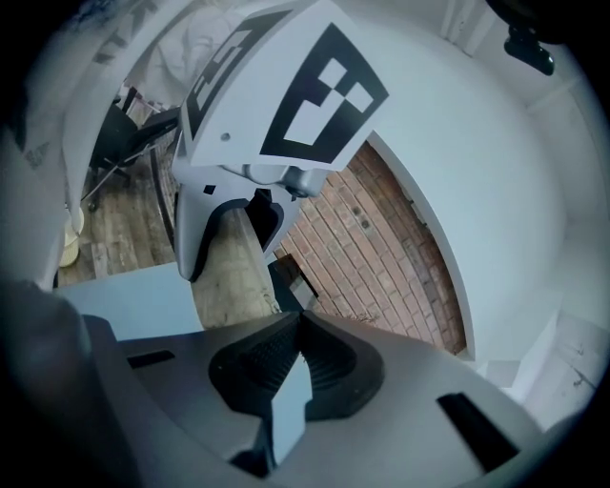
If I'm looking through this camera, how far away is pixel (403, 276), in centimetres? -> Somewhere near 59.1 centimetres.
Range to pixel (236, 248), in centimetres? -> It's 12.3 centimetres away.
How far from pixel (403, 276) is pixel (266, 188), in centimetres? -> It's about 71.8 centimetres.
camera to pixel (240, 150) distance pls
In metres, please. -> Roughly 0.061 metres.
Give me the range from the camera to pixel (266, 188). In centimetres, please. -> 12.0 centimetres from the camera.
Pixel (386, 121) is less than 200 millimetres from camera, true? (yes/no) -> no
